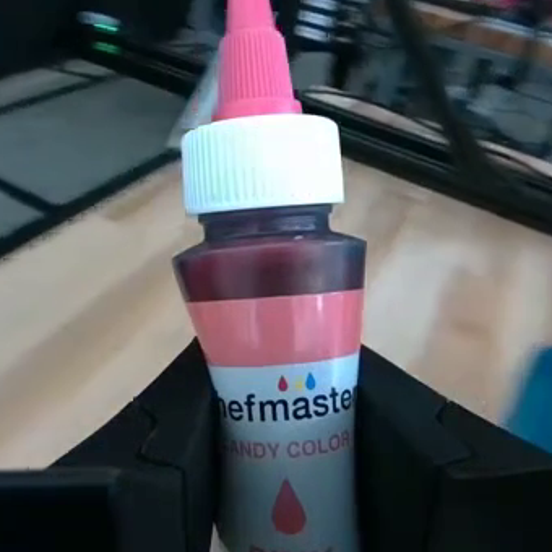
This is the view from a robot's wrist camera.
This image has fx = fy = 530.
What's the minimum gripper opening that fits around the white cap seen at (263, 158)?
Around 14 millimeters.
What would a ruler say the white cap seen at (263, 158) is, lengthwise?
Around 25 millimeters.
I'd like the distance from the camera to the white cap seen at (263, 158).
Around 78 millimeters.
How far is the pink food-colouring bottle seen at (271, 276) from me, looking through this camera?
Around 76 millimeters.
